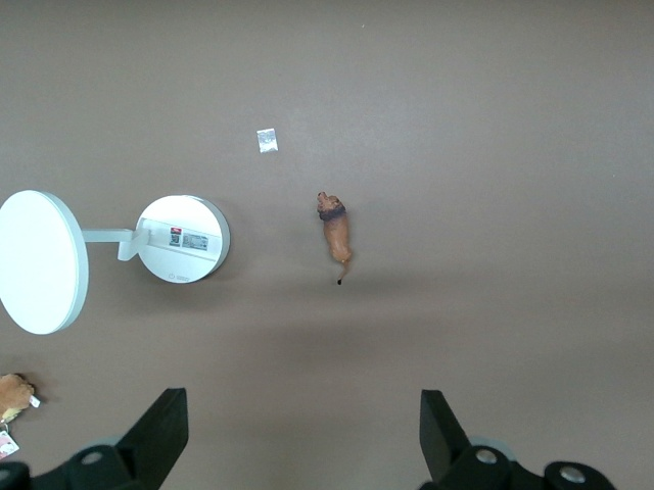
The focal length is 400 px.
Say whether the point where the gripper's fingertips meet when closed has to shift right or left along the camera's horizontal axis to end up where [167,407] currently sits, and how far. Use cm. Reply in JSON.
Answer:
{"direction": "left", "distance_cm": 4.4}

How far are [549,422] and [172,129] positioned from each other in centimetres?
67.6

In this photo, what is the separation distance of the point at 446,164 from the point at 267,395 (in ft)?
1.36

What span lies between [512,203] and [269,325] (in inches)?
14.78

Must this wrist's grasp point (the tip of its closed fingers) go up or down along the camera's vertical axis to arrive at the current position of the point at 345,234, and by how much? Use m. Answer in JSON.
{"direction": "up", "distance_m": 0.081}

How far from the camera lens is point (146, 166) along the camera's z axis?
0.54 metres

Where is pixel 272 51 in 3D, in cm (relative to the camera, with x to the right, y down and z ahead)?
(-7.6, -26.0, 51.7)

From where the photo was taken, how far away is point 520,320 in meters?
0.55

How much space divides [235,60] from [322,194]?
222 millimetres

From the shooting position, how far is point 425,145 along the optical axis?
52.7 centimetres

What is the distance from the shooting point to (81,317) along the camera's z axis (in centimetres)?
57.1

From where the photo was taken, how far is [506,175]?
0.53 meters

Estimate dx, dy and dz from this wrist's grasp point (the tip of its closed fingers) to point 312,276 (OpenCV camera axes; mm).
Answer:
(-15, -25, 390)

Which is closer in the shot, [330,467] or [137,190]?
[137,190]

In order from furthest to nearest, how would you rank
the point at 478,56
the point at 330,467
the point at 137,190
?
the point at 330,467 → the point at 137,190 → the point at 478,56

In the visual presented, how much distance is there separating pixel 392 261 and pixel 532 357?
24.4 centimetres

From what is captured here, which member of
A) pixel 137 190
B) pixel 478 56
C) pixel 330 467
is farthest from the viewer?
pixel 330 467

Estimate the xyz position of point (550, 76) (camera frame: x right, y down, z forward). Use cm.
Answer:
(28.7, -22.6, 51.2)

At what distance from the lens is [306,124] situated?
52.8 cm

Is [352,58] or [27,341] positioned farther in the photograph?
[27,341]

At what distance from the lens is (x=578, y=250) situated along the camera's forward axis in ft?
1.77

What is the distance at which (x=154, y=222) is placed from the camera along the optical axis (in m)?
0.52

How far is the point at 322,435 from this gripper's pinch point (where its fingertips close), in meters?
0.47

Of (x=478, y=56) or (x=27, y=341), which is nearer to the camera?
(x=478, y=56)

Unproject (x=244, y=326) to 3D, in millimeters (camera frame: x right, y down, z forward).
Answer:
(-122, 110, 566)

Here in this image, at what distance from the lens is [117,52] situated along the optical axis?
1.715ft

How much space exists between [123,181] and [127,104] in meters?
0.10
